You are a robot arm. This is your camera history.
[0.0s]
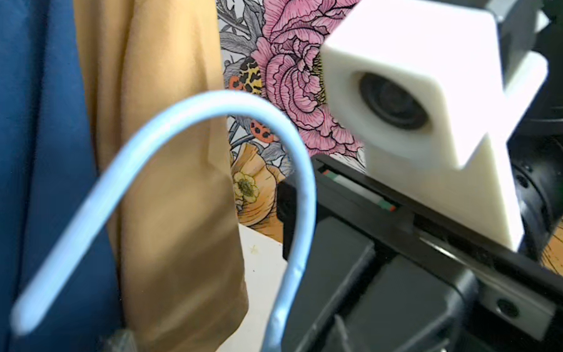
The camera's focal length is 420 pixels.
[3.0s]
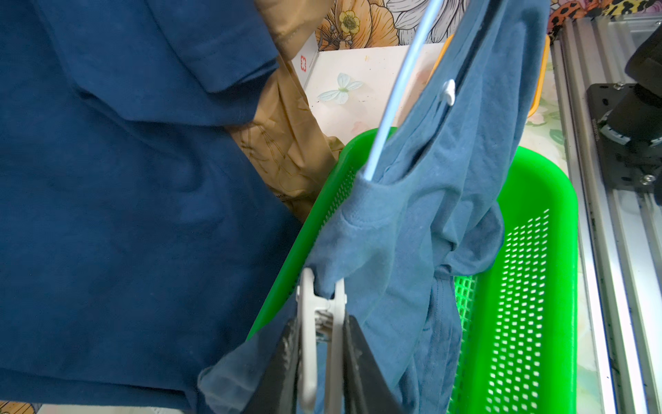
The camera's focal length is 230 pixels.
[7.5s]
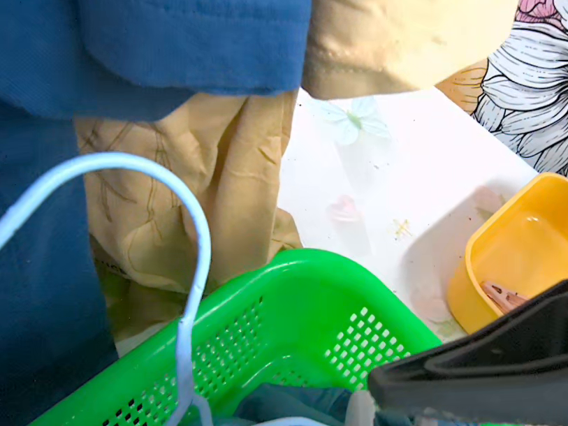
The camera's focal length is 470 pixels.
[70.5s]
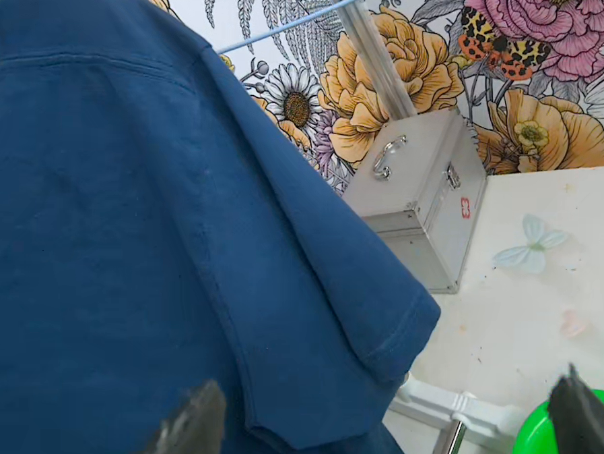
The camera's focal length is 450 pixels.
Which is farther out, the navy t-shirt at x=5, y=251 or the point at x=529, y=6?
The point at x=529, y=6 is further away.
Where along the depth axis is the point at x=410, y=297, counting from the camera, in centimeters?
It's about 28.3 centimetres away.
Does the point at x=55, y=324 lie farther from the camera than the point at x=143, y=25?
Yep.
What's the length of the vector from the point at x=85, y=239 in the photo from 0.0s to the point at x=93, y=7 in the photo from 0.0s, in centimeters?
~14.1 centimetres
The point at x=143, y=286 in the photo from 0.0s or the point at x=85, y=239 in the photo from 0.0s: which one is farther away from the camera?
The point at x=143, y=286 in the photo from 0.0s, it's more distant.
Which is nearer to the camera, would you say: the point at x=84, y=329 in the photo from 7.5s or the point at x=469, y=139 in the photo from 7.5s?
The point at x=84, y=329 in the photo from 7.5s is closest.
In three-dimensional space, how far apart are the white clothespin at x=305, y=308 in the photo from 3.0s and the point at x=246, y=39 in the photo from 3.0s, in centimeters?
Somewhere around 15.2 centimetres.
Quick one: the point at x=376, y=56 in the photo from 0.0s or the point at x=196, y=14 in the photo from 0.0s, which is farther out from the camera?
That's the point at x=196, y=14 in the photo from 0.0s.
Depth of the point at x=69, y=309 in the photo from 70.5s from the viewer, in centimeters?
It's roughly 27.4 centimetres from the lens.
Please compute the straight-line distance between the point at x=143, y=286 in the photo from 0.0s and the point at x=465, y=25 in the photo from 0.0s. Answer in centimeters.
Around 19.3 centimetres, point to point.
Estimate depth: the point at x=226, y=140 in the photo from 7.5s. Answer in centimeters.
That's 23.5 centimetres.
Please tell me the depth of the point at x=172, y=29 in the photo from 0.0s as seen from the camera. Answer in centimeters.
Depth: 16.2 centimetres.
